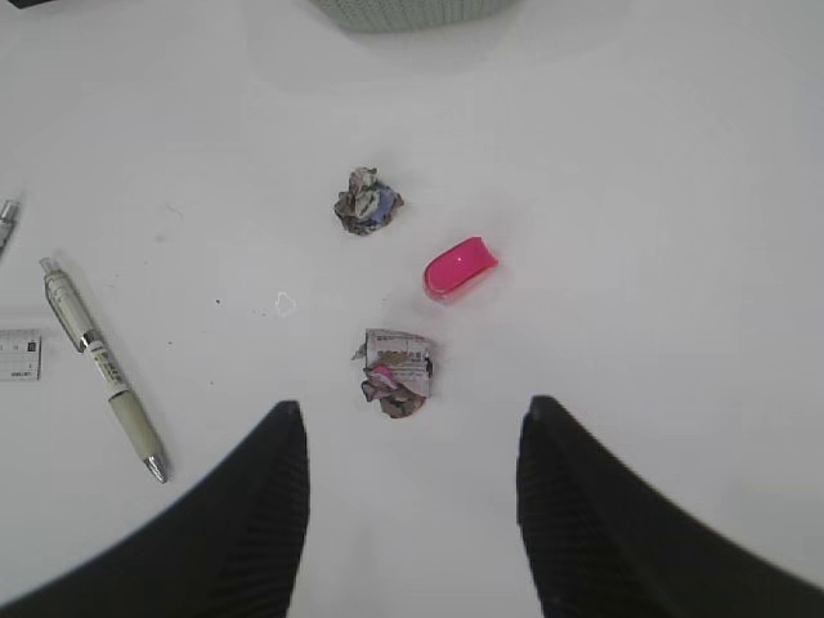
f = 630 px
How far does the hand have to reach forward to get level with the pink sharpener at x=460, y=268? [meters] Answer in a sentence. Only counting the approach direction, the pink sharpener at x=460, y=268 is forward of the fingertip plane by 0.19 meters.
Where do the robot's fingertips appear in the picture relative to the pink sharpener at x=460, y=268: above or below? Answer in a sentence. The robot's fingertips appear below the pink sharpener at x=460, y=268 in the picture.
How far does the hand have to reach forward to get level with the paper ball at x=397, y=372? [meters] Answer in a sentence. Only counting the approach direction, the paper ball at x=397, y=372 is forward of the fingertip plane by 0.17 meters.
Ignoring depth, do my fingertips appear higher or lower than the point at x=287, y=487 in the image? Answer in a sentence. The fingertips are higher in the image.
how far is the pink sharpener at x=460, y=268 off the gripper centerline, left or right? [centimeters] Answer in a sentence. Lining my fingers up with the pink sharpener at x=460, y=268 takes a sideways move of 3 centimeters right.
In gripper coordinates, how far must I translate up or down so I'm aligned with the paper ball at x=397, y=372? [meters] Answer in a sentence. For the arm to point straight at the paper ball at x=397, y=372, its up/down shift in the gripper's own frame is 0.10 meters down.
